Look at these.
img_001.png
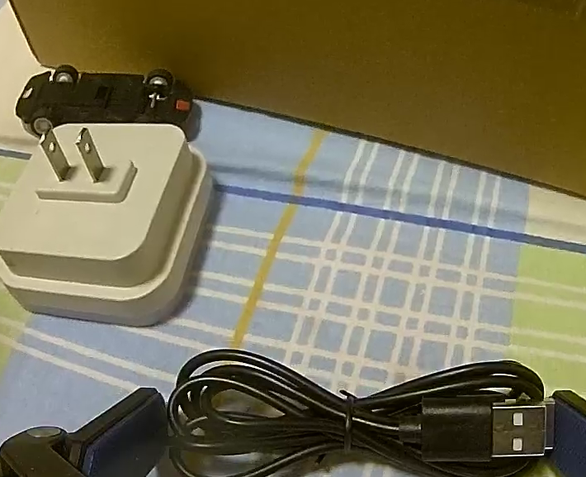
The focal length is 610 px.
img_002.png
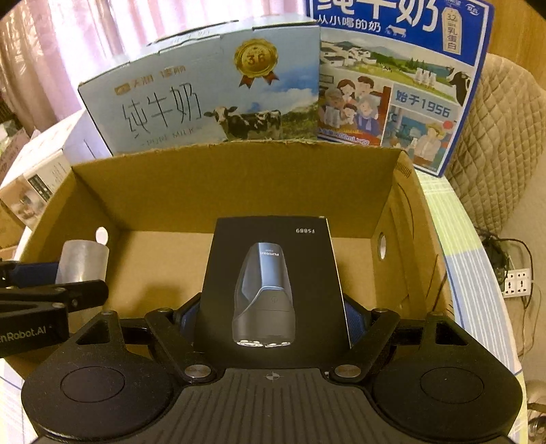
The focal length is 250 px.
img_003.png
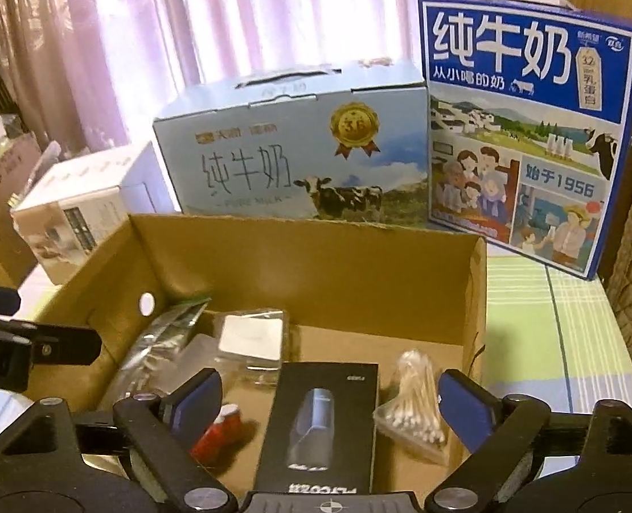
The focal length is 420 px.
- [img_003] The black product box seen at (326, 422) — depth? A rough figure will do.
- 28 cm.
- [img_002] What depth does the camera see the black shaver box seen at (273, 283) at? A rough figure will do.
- 12 cm.
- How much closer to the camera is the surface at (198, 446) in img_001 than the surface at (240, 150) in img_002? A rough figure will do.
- 6 cm.
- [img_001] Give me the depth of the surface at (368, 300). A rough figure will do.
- 17 cm.
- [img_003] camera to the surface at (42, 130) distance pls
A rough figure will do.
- 148 cm.
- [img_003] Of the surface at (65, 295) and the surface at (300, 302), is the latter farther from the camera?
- Yes.
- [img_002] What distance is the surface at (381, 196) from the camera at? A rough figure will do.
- 21 cm.
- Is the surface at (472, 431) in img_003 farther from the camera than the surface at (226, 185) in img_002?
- No.
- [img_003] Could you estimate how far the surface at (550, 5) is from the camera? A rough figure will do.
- 30 cm.
